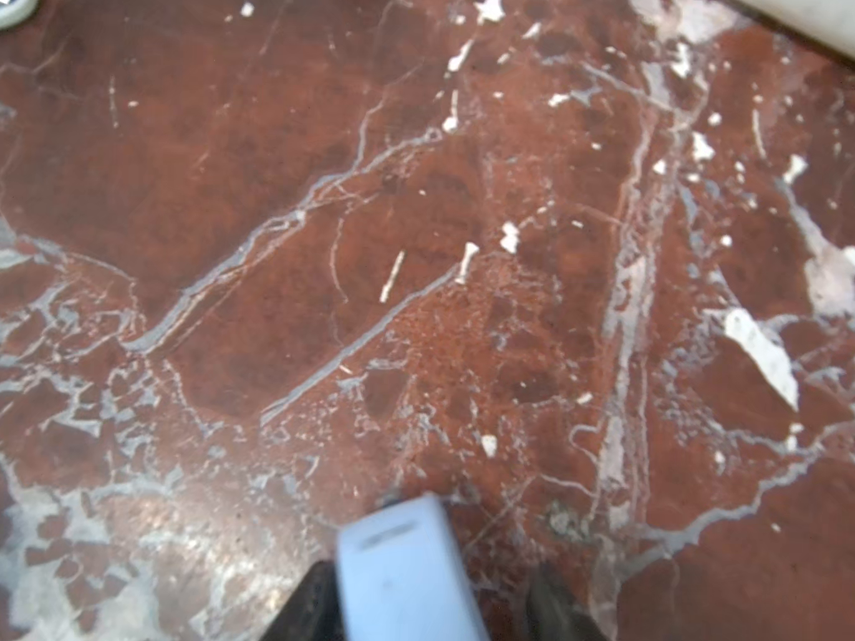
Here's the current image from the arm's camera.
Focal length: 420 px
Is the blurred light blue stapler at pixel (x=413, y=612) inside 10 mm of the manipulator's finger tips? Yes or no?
No.
